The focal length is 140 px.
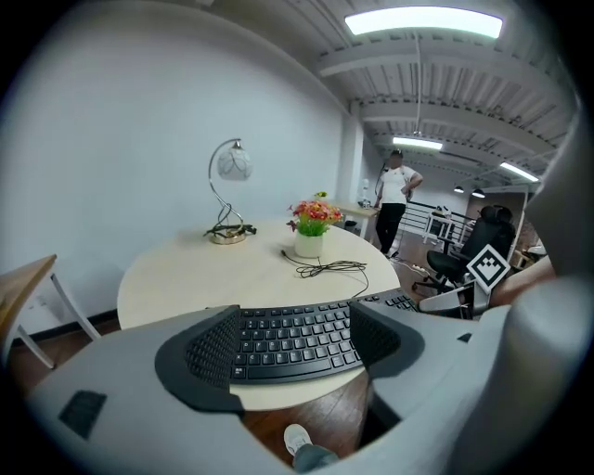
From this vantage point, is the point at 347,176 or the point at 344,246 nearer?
the point at 344,246

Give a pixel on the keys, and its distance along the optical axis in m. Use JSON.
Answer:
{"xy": [292, 339], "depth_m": 0.199}

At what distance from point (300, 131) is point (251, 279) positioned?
2008 millimetres

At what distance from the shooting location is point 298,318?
0.783ft

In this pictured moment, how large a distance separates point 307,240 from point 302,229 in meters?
0.044

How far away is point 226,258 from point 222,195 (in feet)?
3.229

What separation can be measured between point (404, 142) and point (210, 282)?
462.7cm

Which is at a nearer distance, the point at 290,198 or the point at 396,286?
the point at 396,286

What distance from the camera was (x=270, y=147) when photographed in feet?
4.623

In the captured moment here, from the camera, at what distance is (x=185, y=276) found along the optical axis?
0.334m

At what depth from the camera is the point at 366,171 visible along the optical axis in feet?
13.832

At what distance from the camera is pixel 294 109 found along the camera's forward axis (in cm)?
142.8

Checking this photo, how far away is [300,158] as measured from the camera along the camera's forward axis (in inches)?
71.79

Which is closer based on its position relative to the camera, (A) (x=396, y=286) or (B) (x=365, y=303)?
(B) (x=365, y=303)

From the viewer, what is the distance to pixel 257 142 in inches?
49.84

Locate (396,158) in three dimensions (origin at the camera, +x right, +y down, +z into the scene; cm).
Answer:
(150.3, -114.5, 165.0)

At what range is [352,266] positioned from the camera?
0.439 meters

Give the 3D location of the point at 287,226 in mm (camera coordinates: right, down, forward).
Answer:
(-45, -51, 814)
